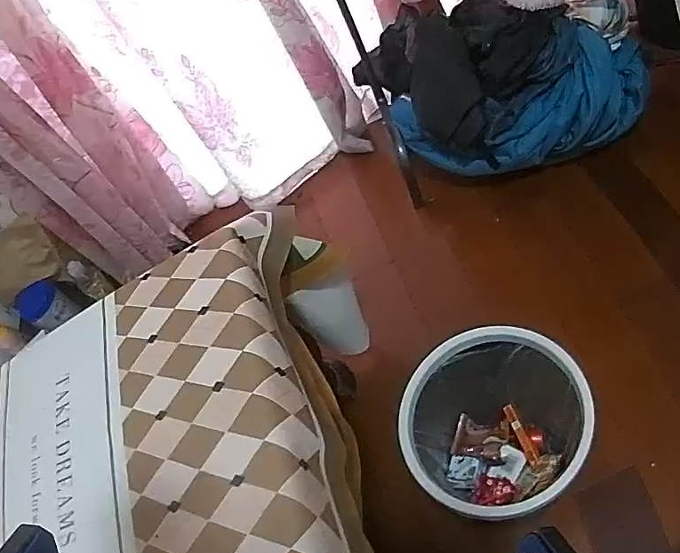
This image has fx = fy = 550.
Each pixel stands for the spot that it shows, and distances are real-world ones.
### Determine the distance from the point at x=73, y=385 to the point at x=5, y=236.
about 33.2 in

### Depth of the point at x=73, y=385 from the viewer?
about 27.5 in

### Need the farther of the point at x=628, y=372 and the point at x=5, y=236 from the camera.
the point at x=5, y=236

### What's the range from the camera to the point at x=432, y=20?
about 43.5 in

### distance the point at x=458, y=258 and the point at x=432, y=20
about 20.7 in

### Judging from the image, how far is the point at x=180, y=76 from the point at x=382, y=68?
about 18.2 in

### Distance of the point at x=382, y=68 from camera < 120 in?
yes

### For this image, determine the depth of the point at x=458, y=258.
about 44.4 in

